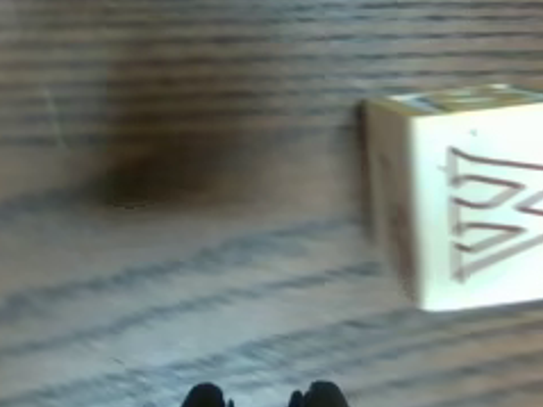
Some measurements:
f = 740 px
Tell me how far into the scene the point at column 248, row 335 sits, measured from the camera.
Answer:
Approx. 143 mm.
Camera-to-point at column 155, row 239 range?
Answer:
Approx. 137 mm.
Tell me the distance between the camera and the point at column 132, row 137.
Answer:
Approx. 132 mm.
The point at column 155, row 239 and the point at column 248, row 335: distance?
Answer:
Approx. 26 mm.
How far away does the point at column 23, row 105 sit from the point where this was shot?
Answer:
Approx. 128 mm.
